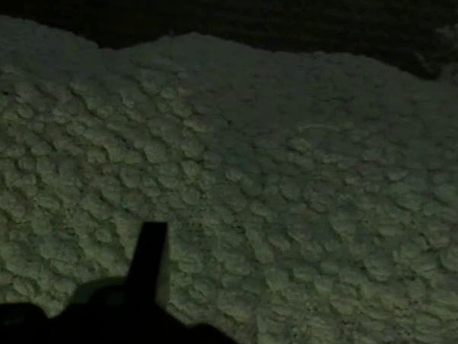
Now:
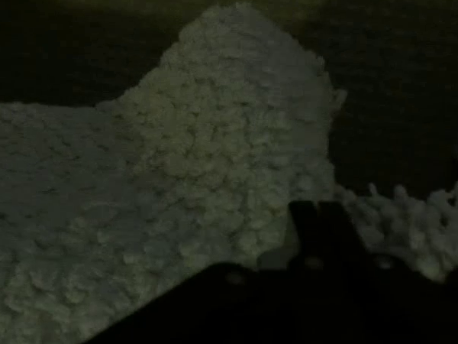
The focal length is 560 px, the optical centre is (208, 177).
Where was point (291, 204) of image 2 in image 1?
moved
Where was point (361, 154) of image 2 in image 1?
out of view
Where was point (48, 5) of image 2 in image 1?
out of view
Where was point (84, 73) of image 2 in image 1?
out of view
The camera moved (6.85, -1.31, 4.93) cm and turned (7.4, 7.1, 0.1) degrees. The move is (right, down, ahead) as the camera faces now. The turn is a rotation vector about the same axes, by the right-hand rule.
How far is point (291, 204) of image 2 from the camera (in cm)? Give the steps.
In image 1: it moved, so can't triangulate
Estimated depth: about 16.4 cm
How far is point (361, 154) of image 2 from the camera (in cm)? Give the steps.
In image 1: out of view, so can't triangulate
Estimated depth: about 73.4 cm
